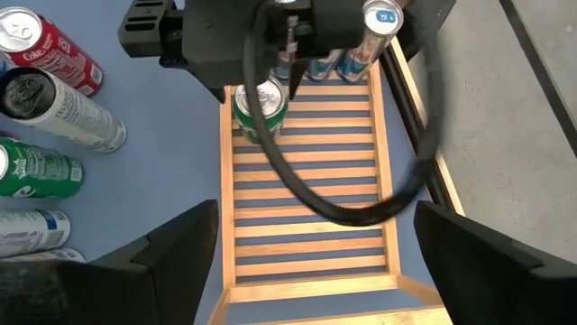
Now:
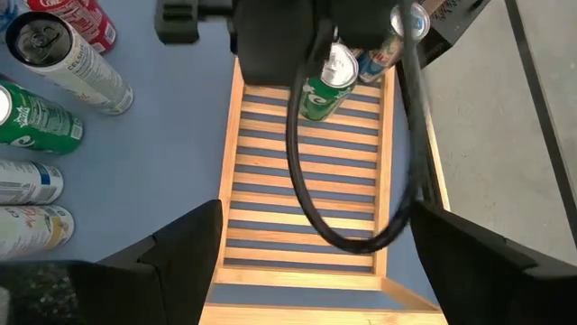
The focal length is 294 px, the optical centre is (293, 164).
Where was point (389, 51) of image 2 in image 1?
[368, 48]
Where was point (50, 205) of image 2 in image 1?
[59, 248]
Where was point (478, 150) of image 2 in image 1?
[484, 129]
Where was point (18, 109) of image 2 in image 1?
[15, 162]
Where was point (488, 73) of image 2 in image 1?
[482, 50]
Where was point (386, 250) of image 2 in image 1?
[397, 246]
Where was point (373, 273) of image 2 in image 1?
[387, 271]
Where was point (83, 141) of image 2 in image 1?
[84, 181]
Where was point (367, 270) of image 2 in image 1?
[381, 269]
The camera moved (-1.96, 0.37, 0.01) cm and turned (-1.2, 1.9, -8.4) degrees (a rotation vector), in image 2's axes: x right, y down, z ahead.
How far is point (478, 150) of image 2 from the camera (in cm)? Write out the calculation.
Same point in image 1: (484, 129)
Lens distortion: small
With the camera's turn undone = (484, 129) rotated by (1.2, -1.9, 8.4) degrees = (474, 151)
Parallax in x = 474 - 478 = -4 px, too small to triangulate
Estimated depth ~ 151.7 cm
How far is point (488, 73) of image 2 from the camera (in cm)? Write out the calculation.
Same point in image 1: (482, 50)
Lens distortion: small
With the camera's turn undone = (482, 50) rotated by (1.2, -1.9, 8.4) degrees = (485, 73)
Parallax in x = 485 - 488 = -3 px, too small to triangulate
Estimated depth ~ 159.1 cm
